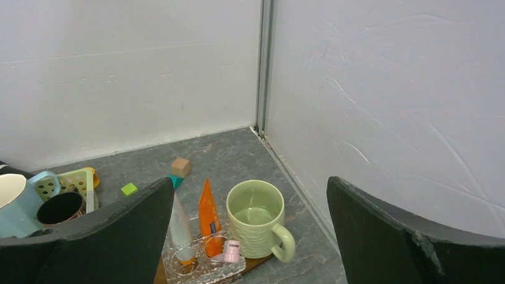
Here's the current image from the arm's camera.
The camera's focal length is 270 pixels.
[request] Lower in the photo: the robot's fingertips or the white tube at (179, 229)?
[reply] the white tube at (179, 229)
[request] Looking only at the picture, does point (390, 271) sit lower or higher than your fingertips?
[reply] lower
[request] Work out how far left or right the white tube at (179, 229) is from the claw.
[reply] left 9.0 cm
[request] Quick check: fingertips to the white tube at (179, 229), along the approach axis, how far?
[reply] 5.6 cm
